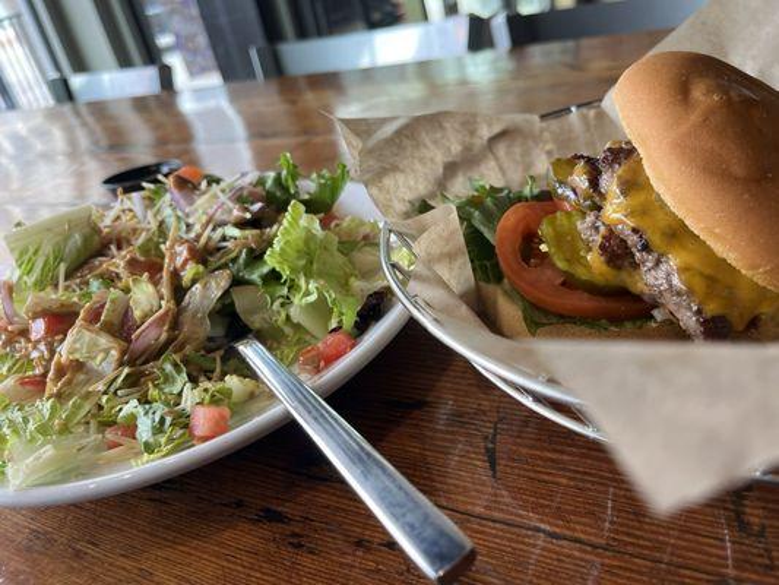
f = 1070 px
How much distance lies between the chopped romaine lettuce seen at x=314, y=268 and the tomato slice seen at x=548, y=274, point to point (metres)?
Estimated: 0.121m.
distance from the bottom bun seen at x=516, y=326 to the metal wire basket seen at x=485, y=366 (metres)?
Best guess: 0.093m.
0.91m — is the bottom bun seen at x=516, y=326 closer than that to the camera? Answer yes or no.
Yes
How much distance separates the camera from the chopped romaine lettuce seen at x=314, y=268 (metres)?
Close to 0.532m.
